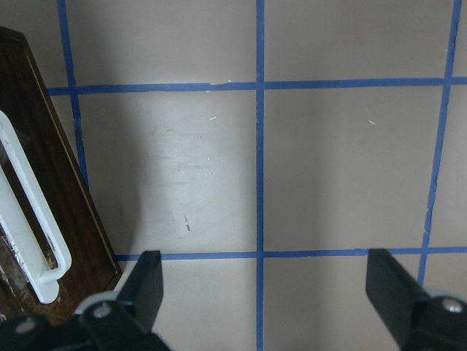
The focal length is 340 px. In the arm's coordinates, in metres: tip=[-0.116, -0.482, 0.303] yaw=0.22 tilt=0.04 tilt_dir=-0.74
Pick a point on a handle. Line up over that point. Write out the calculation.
Handle: at (42, 278)
Where the gripper would land: (248, 150)
Offset right in the image ~ -0.195 m
Offset up in the image ~ -0.088 m
Image right, in the arm's axes = (cos(yaw), sin(yaw)) = (cos(0.22), sin(0.22)) = (0.976, 0.218)
Image up, in the arm's axes = (-sin(yaw), cos(yaw)) = (-0.218, 0.976)
Move = offset right * image right + offset up * image up = -0.195 * (0.976, 0.218) + (-0.088) * (-0.218, 0.976) = (-0.171, -0.128) m
Target = tip + move = (-0.116, -0.482) + (-0.171, -0.128) = (-0.287, -0.610) m
Distance to move = sqrt((-0.171)**2 + (-0.128)**2) = 0.214 m
Lined up before the move (within 0.02 m)? 0.214 >= 0.02, so no
